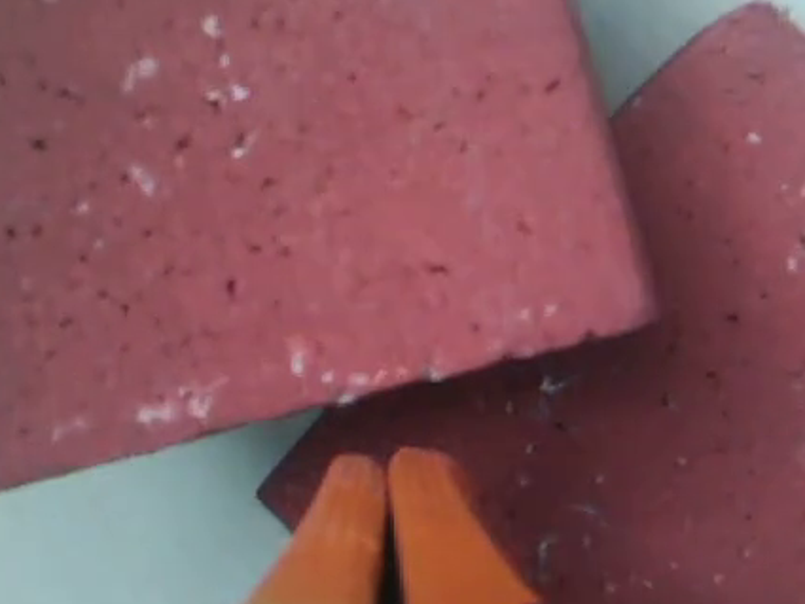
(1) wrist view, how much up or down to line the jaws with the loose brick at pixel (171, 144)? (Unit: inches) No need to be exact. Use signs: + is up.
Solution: +2
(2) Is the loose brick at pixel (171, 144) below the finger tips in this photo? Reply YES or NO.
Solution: NO
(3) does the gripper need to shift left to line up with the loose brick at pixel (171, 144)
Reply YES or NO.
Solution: YES
